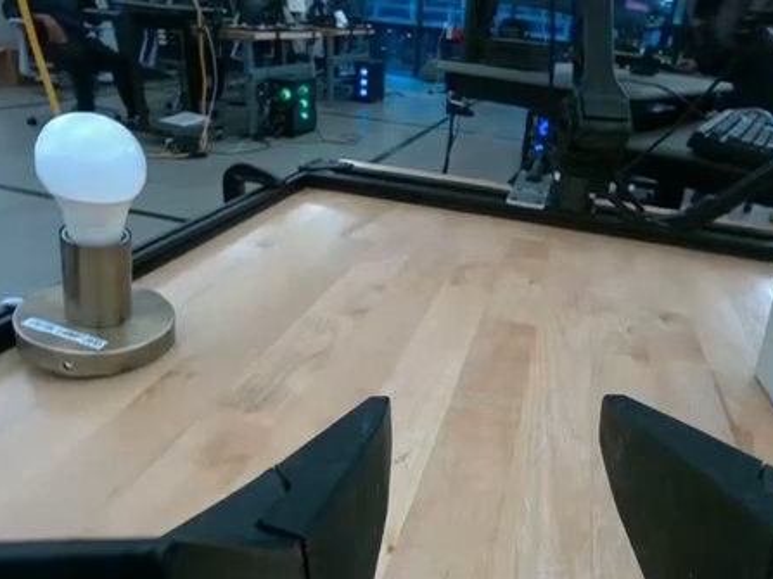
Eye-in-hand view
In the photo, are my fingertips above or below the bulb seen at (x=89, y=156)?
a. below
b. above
a
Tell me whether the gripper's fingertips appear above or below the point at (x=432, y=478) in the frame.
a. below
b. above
b
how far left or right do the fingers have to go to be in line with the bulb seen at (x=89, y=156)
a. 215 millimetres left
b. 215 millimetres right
a
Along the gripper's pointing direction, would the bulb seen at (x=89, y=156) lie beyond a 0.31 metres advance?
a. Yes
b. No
b
